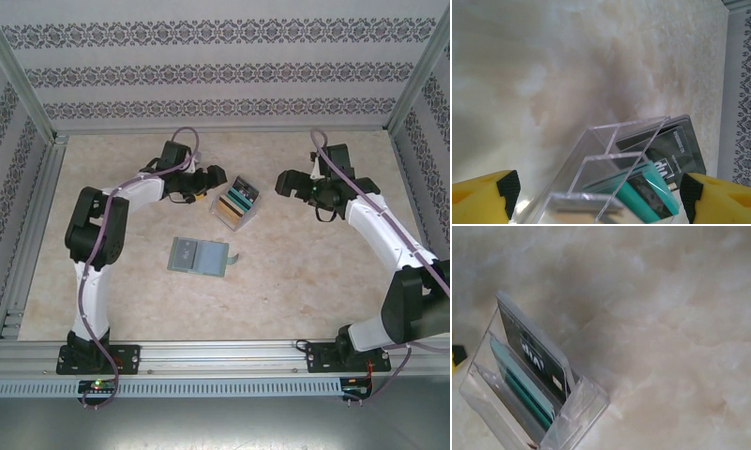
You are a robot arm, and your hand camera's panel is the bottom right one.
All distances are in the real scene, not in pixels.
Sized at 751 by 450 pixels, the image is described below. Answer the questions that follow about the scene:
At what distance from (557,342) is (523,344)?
6.6 centimetres

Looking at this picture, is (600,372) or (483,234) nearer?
(600,372)

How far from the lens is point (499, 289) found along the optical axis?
1.194 feet

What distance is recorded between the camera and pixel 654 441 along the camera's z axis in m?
0.251

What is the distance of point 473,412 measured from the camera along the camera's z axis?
351mm

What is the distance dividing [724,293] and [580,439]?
0.562 feet

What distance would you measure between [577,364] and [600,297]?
6.4cm

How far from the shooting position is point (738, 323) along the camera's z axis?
236mm

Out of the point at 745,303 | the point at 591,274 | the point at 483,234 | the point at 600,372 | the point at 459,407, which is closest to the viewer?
the point at 745,303

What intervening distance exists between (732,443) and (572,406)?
119mm

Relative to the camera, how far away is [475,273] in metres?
0.387

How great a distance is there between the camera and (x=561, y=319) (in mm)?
317

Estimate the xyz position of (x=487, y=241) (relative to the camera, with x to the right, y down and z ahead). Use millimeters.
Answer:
(-126, -107, 387)

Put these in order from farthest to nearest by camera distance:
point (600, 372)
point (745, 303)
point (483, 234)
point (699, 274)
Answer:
point (483, 234) > point (600, 372) > point (699, 274) > point (745, 303)

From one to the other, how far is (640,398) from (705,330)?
0.251 ft

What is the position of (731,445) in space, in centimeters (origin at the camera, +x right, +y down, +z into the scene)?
(9.5, 7.8, 22.3)

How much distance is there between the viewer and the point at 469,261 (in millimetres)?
395

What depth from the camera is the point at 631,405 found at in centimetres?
26.6

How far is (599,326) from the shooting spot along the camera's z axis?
29.5 centimetres

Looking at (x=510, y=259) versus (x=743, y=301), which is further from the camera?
(x=510, y=259)

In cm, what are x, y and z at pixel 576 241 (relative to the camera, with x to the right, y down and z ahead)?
(-2.3, -9.4, 32.5)

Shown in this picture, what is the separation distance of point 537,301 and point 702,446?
0.209 m

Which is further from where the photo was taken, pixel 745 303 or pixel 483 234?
pixel 483 234
